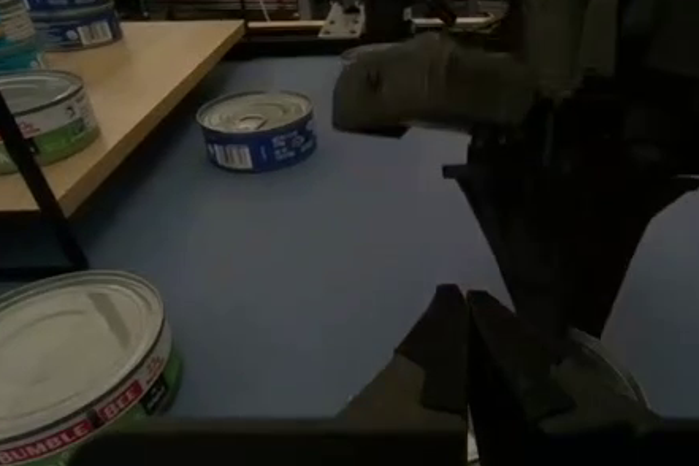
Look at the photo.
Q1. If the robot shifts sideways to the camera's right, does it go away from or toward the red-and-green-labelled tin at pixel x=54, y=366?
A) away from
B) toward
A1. A) away from

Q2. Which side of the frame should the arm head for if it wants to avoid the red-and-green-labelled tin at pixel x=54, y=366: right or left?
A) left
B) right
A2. B) right

